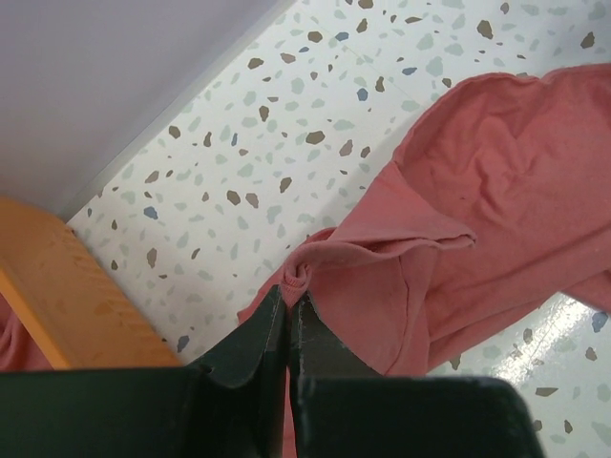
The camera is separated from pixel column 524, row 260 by 333 millimetres.
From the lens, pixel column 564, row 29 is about 383 millimetres away.
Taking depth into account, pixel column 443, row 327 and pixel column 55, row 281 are 330 millimetres apart.
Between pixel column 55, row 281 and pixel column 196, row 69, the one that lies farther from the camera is pixel column 196, row 69.
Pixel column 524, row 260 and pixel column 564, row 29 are 252 millimetres apart.
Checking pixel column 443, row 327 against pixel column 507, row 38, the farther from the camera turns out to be pixel column 507, row 38.
